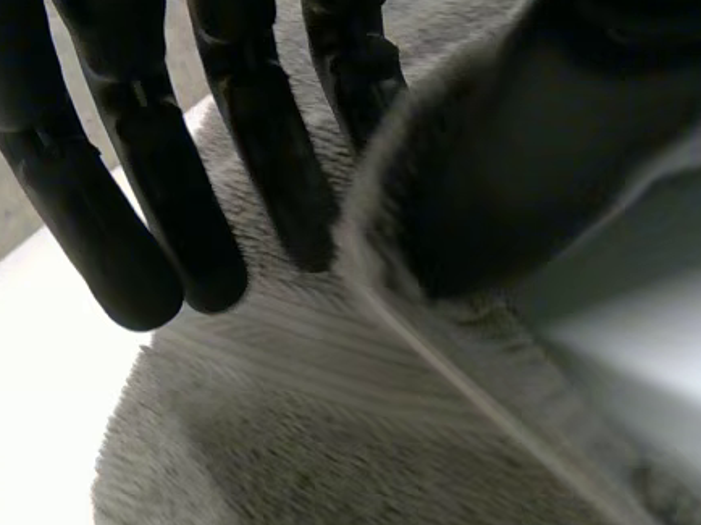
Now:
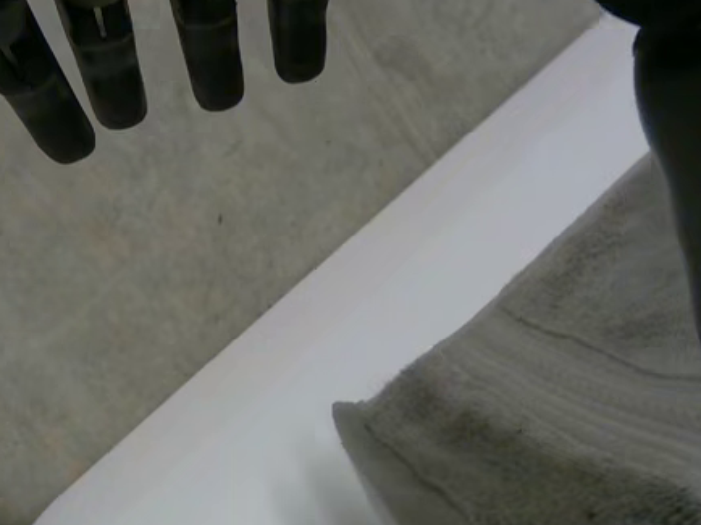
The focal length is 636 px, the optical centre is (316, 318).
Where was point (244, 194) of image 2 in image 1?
out of view
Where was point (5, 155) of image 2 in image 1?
out of view
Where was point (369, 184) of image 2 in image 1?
out of view
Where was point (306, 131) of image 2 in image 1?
out of view
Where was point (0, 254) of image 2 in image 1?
out of view
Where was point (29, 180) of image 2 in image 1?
out of view
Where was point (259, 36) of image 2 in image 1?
out of view
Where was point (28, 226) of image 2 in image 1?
out of view
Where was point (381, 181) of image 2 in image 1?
out of view
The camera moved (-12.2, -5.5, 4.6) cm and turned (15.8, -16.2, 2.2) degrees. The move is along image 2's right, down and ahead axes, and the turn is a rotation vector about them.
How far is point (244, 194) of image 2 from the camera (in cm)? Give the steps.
Same point in image 1: out of view, so can't triangulate
Depth ≈ 60.0 cm
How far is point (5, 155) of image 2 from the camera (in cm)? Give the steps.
Same point in image 1: out of view, so can't triangulate
Depth ≈ 56.5 cm
